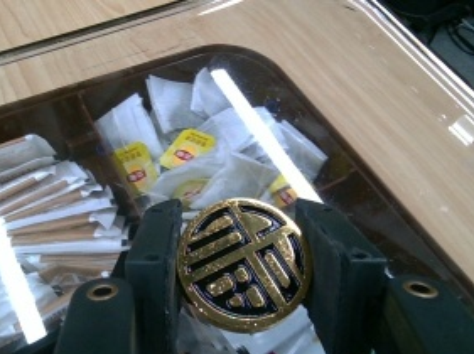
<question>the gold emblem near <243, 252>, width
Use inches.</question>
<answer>Best guess: 1.3 in.</answer>
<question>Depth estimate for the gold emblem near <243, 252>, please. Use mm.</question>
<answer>It's 91 mm away.</answer>
